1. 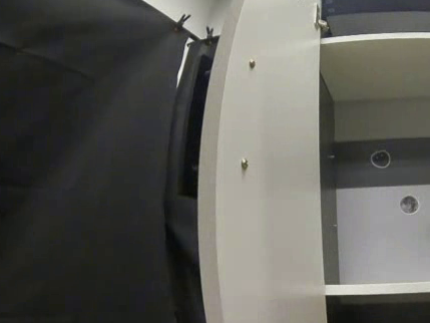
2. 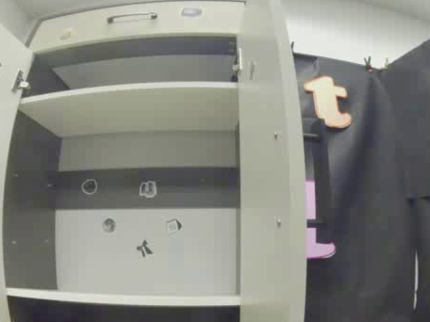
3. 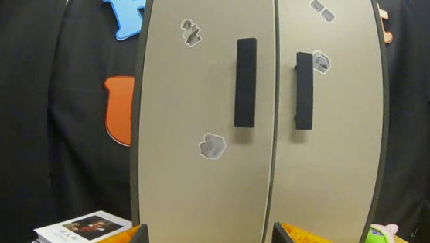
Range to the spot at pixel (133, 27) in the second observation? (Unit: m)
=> 0.629 m
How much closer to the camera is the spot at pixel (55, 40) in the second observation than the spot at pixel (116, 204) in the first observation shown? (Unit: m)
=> 0.303 m
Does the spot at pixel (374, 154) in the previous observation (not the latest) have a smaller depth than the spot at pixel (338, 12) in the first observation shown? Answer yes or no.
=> No
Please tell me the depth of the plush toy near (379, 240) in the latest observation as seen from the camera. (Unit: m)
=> 0.491 m
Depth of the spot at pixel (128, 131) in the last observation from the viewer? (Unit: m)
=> 0.925 m
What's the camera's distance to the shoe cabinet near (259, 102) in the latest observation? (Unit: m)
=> 0.366 m
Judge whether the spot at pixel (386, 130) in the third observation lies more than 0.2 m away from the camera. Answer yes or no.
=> Yes
